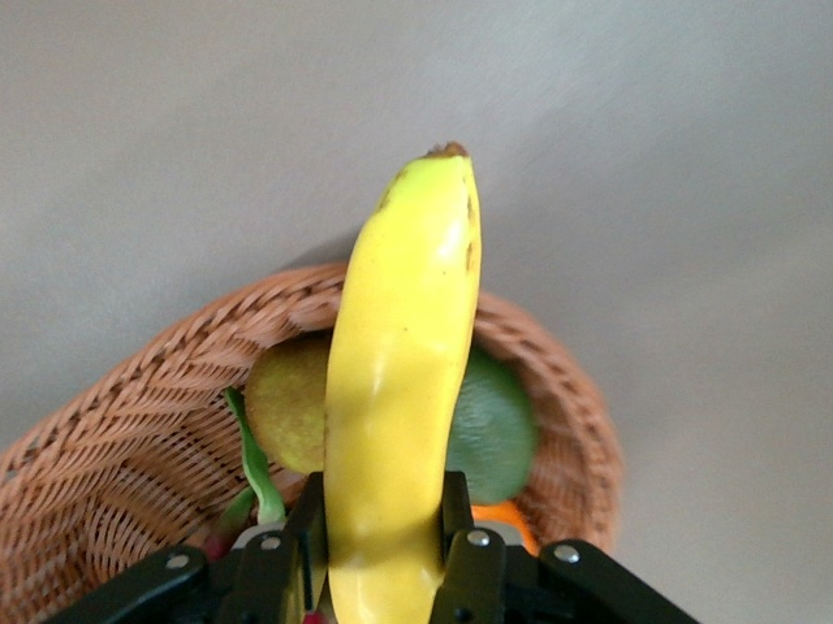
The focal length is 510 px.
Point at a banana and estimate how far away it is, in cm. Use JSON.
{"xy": [411, 282], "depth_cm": 12.7}
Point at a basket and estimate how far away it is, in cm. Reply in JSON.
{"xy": [132, 468], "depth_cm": 27.5}
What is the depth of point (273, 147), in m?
0.256
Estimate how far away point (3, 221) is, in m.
0.257
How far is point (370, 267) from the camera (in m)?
0.131
